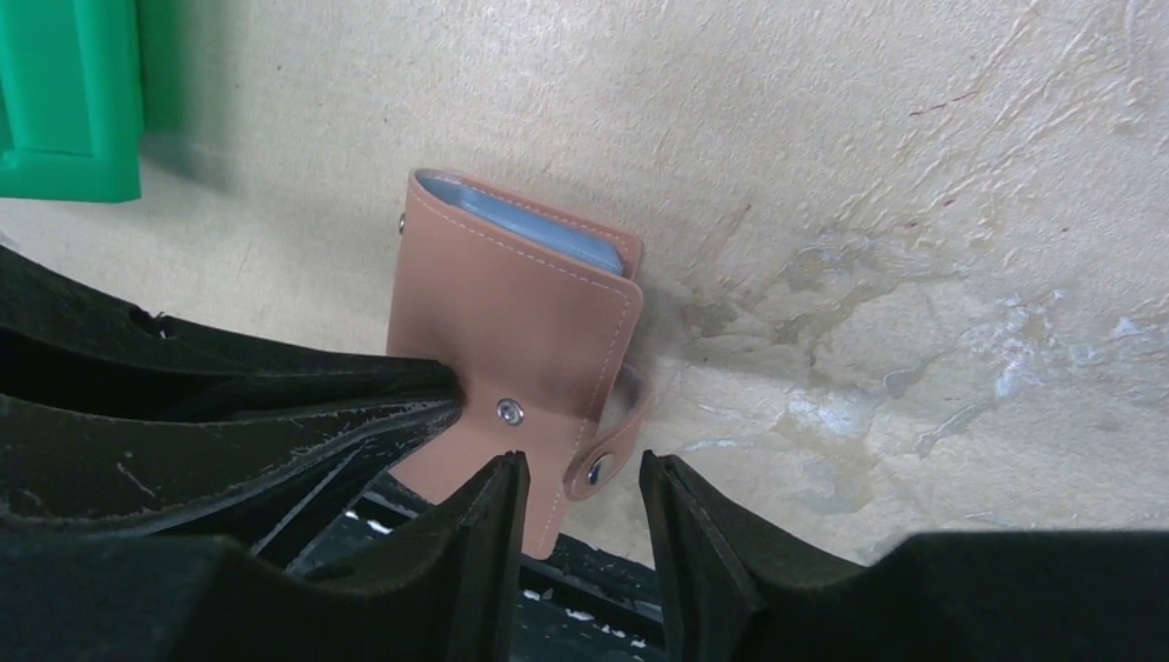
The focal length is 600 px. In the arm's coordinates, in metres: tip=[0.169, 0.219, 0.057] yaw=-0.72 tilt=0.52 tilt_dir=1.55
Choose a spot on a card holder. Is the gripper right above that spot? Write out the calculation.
Card holder: pixel (517, 293)
Spot straight below the gripper: (635, 373)
Gap right in the image ≈ -0.028 m
Gap up in the image ≈ 0.030 m
Image right, in the arm's axes = (cos(yaw), sin(yaw)) = (cos(-0.72), sin(-0.72)) = (0.752, -0.659)
Image up, in the arm's axes = (-sin(yaw), cos(yaw)) = (0.659, 0.752)
Move = gap right × image right + gap up × image up = -0.028 × (0.752, -0.659) + 0.030 × (0.659, 0.752) = (-0.001, 0.041) m
Goal = tip + move = (0.169, 0.219) + (-0.001, 0.041) = (0.168, 0.260) m
Distance to move = √((-0.001)² + 0.041²) = 0.041 m
Lined up (within 0.02 m)? 0.041 ≥ 0.02, so no
